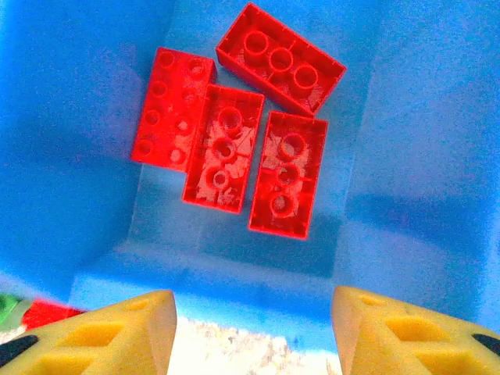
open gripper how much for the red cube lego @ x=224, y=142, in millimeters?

It measures about 31 millimeters.

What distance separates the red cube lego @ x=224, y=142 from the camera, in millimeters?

167 millimeters from the camera.

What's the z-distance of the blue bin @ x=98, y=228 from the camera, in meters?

0.143 meters from the camera.

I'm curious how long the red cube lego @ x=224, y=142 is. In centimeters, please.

Estimated 6.4 centimeters.

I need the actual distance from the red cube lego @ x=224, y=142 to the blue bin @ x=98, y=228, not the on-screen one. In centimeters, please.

Looks like 7.6 centimeters.

